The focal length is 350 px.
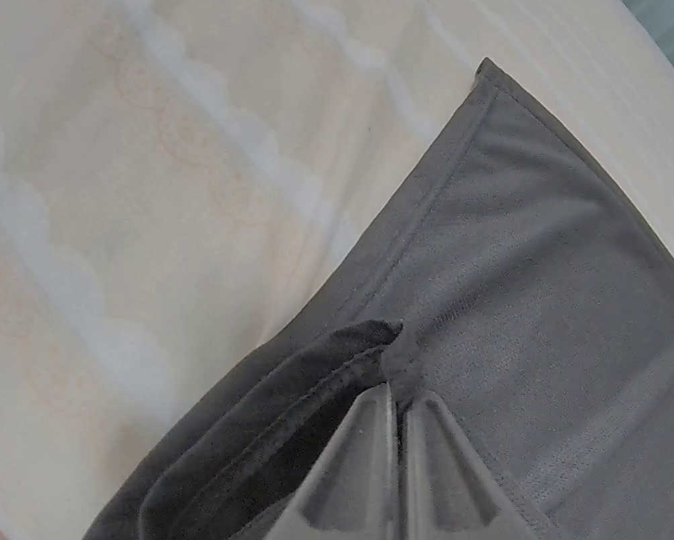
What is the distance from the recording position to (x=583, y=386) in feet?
0.467

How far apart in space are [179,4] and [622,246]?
29.3cm

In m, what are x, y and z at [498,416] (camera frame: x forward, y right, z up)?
(0.123, 0.061, -0.059)

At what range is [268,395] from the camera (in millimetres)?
103

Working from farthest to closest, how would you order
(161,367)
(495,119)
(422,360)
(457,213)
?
(495,119) > (457,213) > (422,360) > (161,367)

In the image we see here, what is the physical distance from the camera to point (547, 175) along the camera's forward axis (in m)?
0.172

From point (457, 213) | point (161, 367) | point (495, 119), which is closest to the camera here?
point (161, 367)

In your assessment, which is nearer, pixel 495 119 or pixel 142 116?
pixel 142 116

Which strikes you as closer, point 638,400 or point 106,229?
point 106,229

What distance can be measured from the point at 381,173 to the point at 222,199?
64mm

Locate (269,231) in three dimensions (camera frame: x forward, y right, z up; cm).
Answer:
(11.5, -2.2, 1.2)

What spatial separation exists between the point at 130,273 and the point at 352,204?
0.078m

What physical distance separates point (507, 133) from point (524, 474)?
0.171 meters

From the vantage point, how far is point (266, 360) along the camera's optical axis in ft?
0.339

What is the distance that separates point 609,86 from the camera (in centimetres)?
27.5

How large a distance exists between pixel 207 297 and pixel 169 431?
0.039 meters

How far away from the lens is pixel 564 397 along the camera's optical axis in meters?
0.136

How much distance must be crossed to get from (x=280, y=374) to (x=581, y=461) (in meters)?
0.144

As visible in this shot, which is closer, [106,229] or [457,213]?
[106,229]

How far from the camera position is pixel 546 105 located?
0.204 metres

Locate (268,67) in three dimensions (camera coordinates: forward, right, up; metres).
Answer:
(0.131, -0.031, 0.083)

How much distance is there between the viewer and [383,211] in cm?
13.3

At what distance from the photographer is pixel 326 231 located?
122 mm
